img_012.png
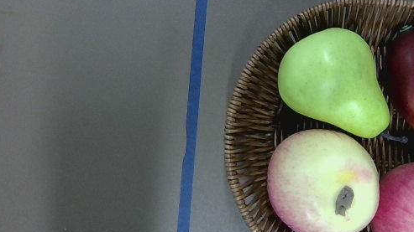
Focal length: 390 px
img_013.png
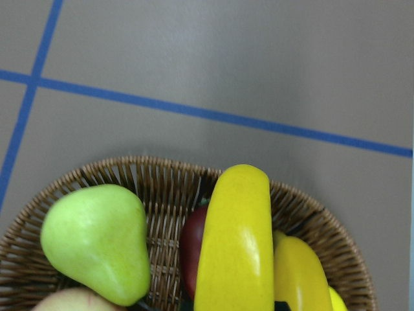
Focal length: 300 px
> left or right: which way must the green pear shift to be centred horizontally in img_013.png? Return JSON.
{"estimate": "right"}
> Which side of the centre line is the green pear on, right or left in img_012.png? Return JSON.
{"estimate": "right"}
